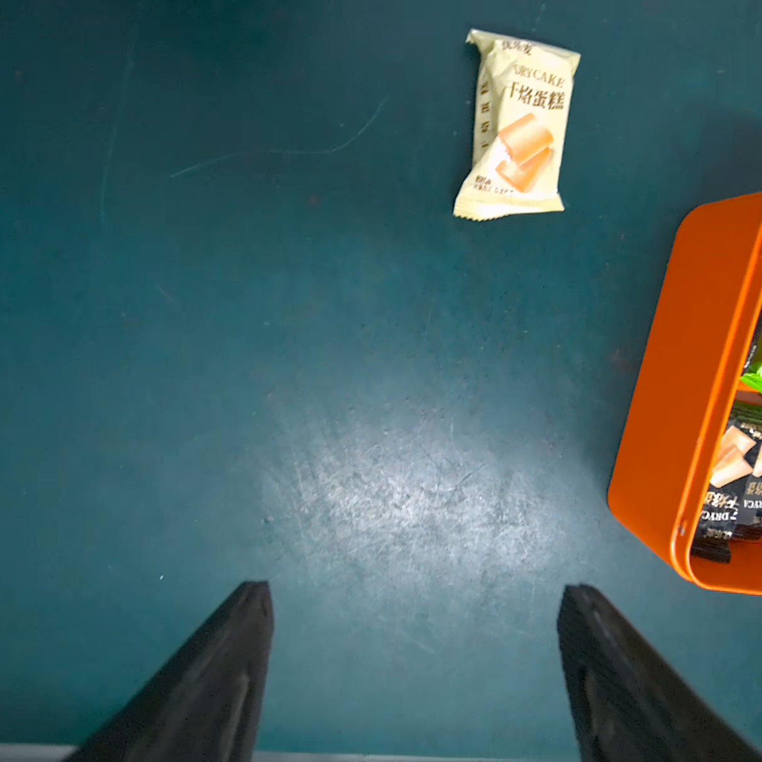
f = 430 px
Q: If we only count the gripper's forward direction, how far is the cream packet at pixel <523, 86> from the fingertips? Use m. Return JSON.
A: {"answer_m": 0.166}
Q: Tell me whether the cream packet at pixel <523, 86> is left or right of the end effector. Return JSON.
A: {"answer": "right"}
